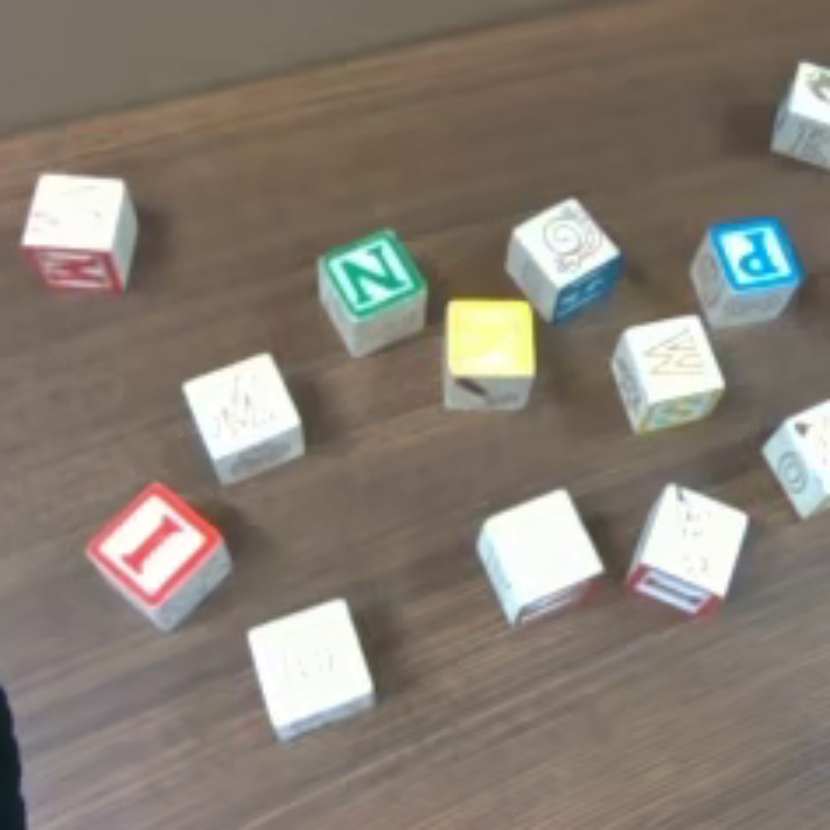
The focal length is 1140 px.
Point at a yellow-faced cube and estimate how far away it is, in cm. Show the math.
Position in the image: (488, 327)
Endpoints: (490, 302), (490, 407)
Size in the image = 407 - 302 = 105 px
Physical size ~ 3.8 cm
Distance from the camera = focal length * physical size / size in the image = 1140 * 3.8 / 105 = 41.3 cm
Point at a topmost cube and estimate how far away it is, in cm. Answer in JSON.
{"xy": [824, 106], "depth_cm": 48.1}
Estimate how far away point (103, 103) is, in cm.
46.0
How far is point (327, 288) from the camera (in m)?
0.414
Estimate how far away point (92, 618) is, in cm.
36.6
